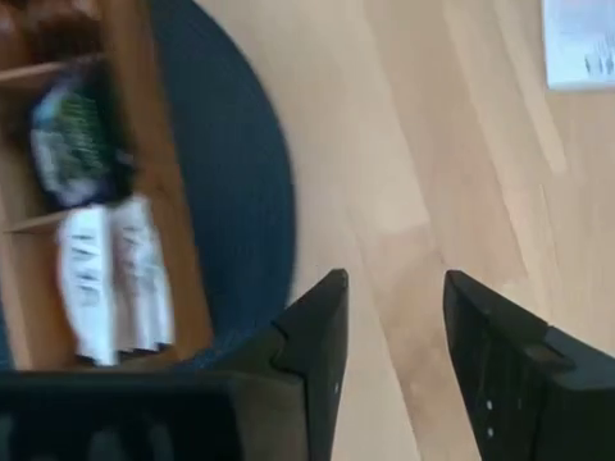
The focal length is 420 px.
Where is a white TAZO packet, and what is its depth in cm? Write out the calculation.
Position in the image: (83, 234)
Edges: (82, 208), (91, 358)
Span in pixels = sqrt((91 - 82)^2 + (358 - 208)^2) = 150 px
Actual span: about 6.6 cm
Distance = focal length * actual span / span in pixels = 420 * 6.6 / 150 = 18.5 cm
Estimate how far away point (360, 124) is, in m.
0.262
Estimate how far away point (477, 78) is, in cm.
26.6
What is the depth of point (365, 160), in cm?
26.1
